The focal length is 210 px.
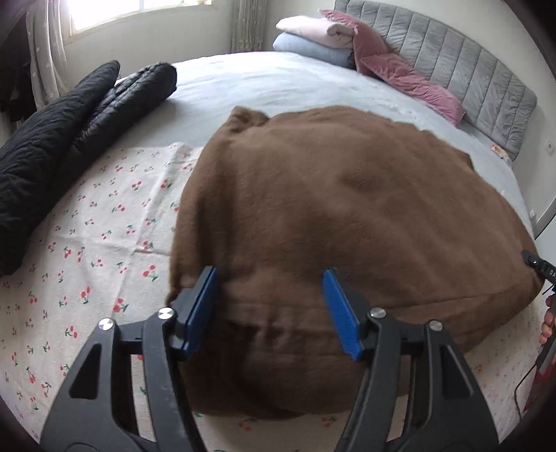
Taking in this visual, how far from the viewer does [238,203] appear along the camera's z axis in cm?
14.8

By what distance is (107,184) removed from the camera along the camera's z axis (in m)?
0.223

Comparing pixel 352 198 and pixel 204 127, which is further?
pixel 204 127

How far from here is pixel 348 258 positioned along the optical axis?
125 millimetres

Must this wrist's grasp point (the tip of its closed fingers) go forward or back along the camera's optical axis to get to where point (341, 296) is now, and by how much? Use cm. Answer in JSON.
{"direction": "back", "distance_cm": 4.4}

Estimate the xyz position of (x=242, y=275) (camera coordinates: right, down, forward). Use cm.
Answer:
(-1.6, 3.2, 12.2)

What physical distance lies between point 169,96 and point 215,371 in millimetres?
586

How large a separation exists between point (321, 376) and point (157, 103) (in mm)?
520

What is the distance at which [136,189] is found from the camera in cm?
22.2

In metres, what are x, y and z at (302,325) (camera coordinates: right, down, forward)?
(0.017, 0.055, 0.102)

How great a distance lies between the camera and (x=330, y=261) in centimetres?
12.5

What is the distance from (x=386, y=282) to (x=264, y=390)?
0.096 meters

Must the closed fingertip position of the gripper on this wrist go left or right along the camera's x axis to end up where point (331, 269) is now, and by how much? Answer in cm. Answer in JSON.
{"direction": "right", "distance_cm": 3.3}

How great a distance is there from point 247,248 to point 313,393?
9.5 cm

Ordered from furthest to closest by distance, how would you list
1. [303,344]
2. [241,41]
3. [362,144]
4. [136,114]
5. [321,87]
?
1. [241,41]
2. [321,87]
3. [136,114]
4. [362,144]
5. [303,344]

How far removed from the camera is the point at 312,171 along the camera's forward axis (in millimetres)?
167

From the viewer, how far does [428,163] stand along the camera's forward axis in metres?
0.208

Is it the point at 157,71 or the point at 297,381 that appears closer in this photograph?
the point at 297,381

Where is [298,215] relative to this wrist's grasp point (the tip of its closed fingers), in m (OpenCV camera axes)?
(0.019, -0.039, 0.009)

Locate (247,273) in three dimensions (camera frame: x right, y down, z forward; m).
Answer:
(-0.013, 0.031, 0.122)

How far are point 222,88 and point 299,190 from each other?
490 millimetres

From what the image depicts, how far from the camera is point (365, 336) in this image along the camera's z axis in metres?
0.066

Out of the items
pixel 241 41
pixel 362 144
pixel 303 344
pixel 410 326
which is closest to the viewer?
pixel 410 326

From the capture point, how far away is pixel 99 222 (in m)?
0.183

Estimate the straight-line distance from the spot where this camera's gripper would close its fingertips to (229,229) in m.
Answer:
0.040

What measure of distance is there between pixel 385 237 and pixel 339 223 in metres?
0.035
